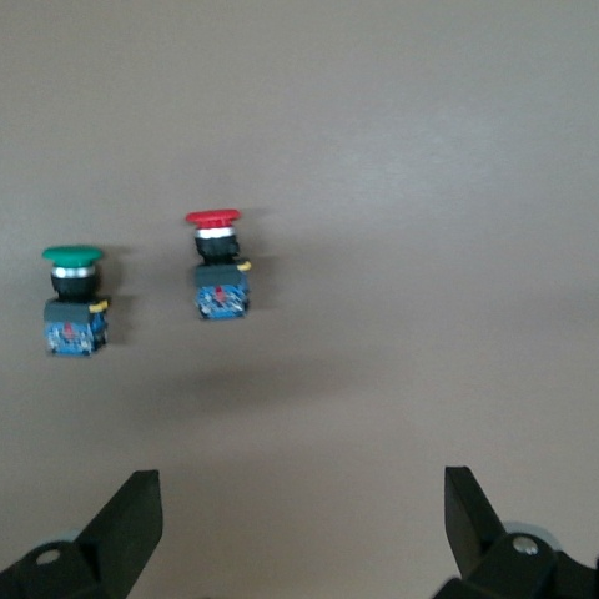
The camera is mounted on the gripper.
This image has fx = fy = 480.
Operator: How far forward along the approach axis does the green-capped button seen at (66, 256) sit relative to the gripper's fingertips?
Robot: around 0.190 meters
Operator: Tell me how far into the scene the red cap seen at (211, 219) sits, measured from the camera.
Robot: around 0.343 meters
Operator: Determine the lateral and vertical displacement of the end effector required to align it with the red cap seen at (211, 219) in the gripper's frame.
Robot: left: 0.075 meters, then up: 0.097 meters
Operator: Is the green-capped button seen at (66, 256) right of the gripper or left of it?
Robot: left
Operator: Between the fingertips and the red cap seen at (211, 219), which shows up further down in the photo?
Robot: the fingertips
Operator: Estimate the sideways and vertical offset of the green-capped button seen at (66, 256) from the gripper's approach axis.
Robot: left: 0.179 meters, then up: 0.071 meters
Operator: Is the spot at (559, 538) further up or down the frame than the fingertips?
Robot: down
